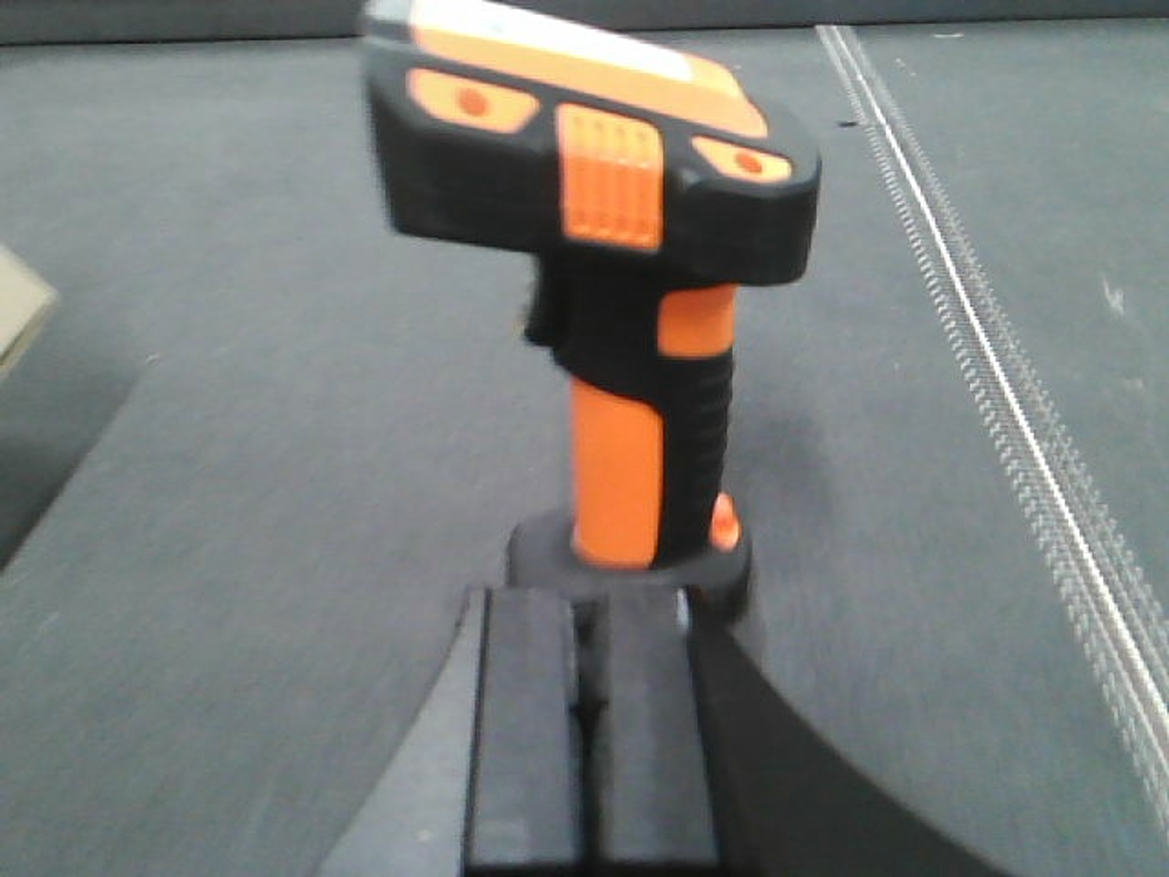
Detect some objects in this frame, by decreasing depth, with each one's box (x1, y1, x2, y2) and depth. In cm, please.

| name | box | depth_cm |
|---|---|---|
| beige box | [0, 247, 57, 380] | 35.0 |
| orange and black scanner | [363, 0, 820, 585] | 17.9 |

